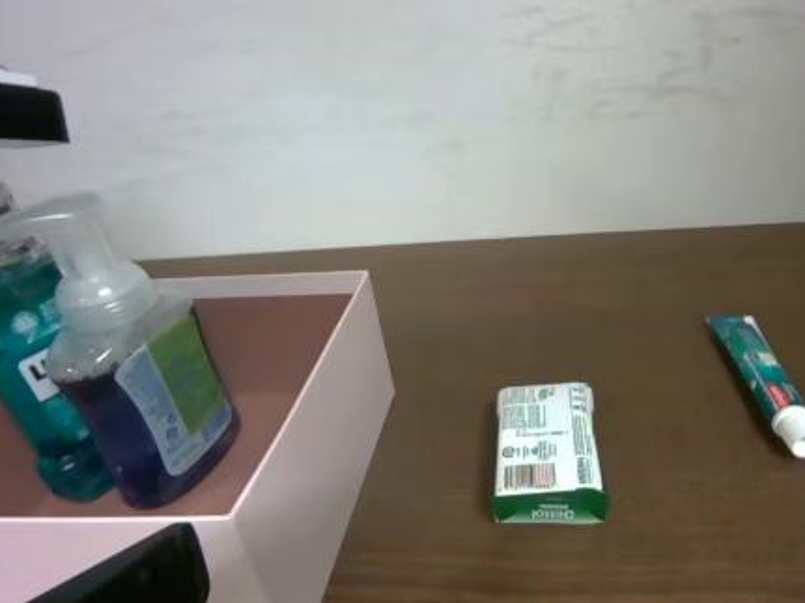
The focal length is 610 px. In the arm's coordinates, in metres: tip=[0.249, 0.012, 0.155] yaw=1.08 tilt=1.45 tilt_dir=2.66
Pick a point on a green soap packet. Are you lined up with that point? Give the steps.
Green soap packet: at (548, 491)
Spot straight below the gripper: below the picture
Gap right in the picture ≈ 0.013 m
Gap up in the picture ≈ 0.145 m
Picture right, in the arm's axes = (cos(yaw), sin(yaw)) = (cos(1.08), sin(1.08)) = (0.471, 0.882)
Picture up, in the arm's axes = (-sin(yaw), cos(yaw)) = (-0.882, 0.471)
Move = gap right × picture right + gap up × picture up = 0.013 × (0.471, 0.882) + 0.145 × (-0.882, 0.471) = (-0.122, 0.080) m
Target = tip + move = (0.249, 0.012) + (-0.122, 0.080) = (0.127, 0.092) m
Length of the move = √((-0.122)² + 0.080²) = 0.146 m
Lined up (within 0.02 m)? 0.146 ≥ 0.02, so no
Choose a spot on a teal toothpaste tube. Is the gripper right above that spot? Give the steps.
Teal toothpaste tube: at (764, 376)
Spot straight below the gripper: below the picture
Gap right in the picture ≈ 0.148 m
Gap up in the picture ≈ 0.236 m
Picture right, in the arm's axes = (cos(yaw), sin(yaw)) = (cos(1.08), sin(1.08)) = (0.471, 0.882)
Picture up, in the arm's axes = (-sin(yaw), cos(yaw)) = (-0.882, 0.471)
Move = gap right × picture right + gap up × picture up = 0.148 × (0.471, 0.882) + 0.236 × (-0.882, 0.471) = (-0.138, 0.242) m
Target = tip + move = (0.249, 0.012) + (-0.138, 0.242) = (0.111, 0.254) m
Length of the move = √((-0.138)² + 0.242²) = 0.279 m
Lined up (within 0.02 m)? 0.279 ≥ 0.02, so no
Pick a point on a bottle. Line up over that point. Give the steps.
Bottle: at (129, 364)
Spot straight below the gripper: below the picture
Gap right in the picture ≈ -0.192 m
Gap up in the picture ≈ 0.184 m
Picture right, in the arm's axes = (cos(yaw), sin(yaw)) = (cos(1.08), sin(1.08)) = (0.471, 0.882)
Picture up, in the arm's axes = (-sin(yaw), cos(yaw)) = (-0.882, 0.471)
Move = gap right × picture right + gap up × picture up = -0.192 × (0.471, 0.882) + 0.184 × (-0.882, 0.471) = (-0.253, -0.083) m
Target = tip + move = (0.249, 0.012) + (-0.253, -0.083) = (-0.004, -0.071) m
Length of the move = √((-0.253)² + (-0.083)²) = 0.266 m
Lined up already (within 0.02 m)? 0.266 ≥ 0.02, so no
